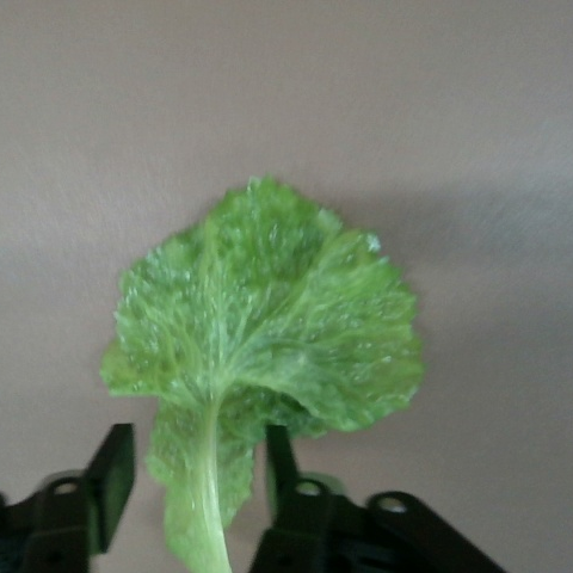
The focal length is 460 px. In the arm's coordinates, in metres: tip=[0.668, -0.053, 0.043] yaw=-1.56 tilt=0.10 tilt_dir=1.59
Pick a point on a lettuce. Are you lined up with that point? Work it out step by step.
Lettuce: pixel (269, 315)
Going straight down, the gripper lands at: (209, 433)
Offset right in the picture ≈ 0.026 m
Offset up in the picture ≈ 0.050 m
Picture right, in the arm's axes = (cos(yaw), sin(yaw)) = (cos(-1.56), sin(-1.56)) = (0.011, -1.000)
Picture up, in the arm's axes = (-sin(yaw), cos(yaw)) = (1.000, 0.011)
Move = offset right * picture right + offset up * picture up = 0.026 * (0.011, -1.000) + 0.050 * (1.000, 0.011) = (0.050, -0.025) m
Goal = tip + move = (0.668, -0.053) + (0.050, -0.025) = (0.718, -0.078) m
Distance to move = sqrt(0.050^2 + (-0.025)^2) = 0.056 m
Lined up (within 0.02 m)? 0.056 >= 0.02, so no
